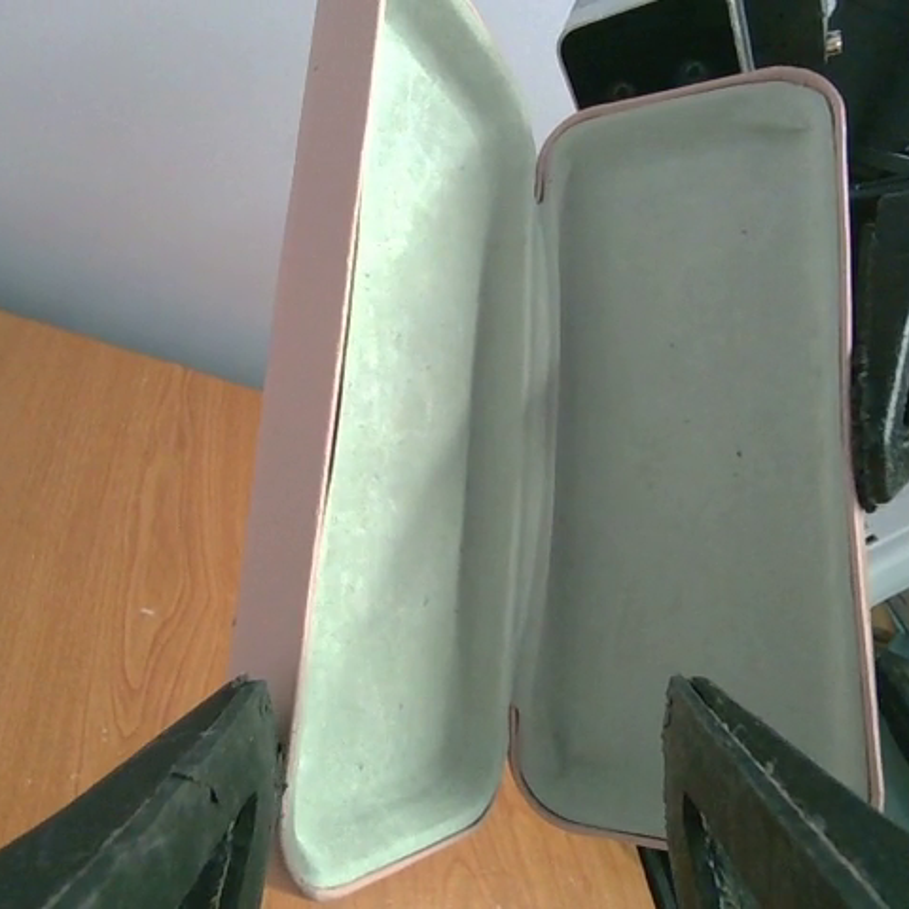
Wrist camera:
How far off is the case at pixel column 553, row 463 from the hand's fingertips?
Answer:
approx. 7.8 centimetres
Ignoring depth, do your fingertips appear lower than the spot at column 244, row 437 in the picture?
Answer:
yes
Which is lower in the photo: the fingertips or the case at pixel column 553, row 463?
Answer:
the fingertips
